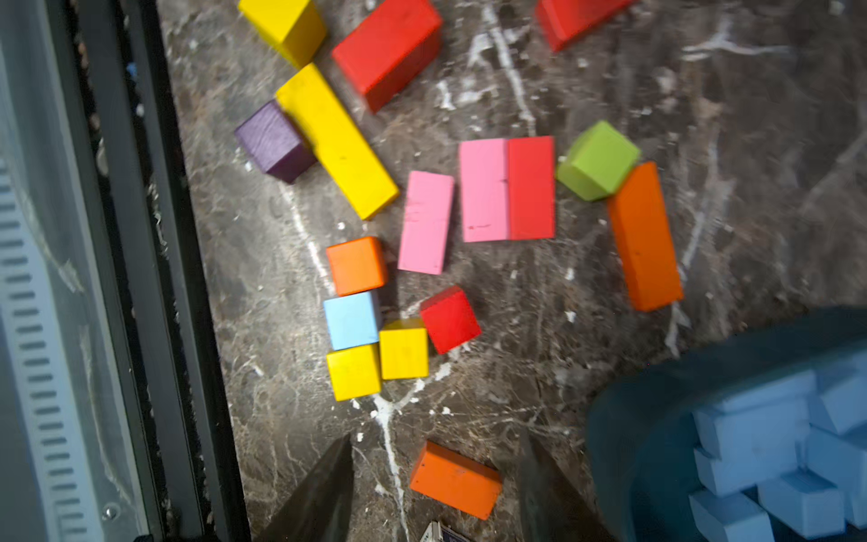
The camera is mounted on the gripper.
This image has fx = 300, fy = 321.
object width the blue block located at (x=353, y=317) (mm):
33
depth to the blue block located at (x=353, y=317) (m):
0.19
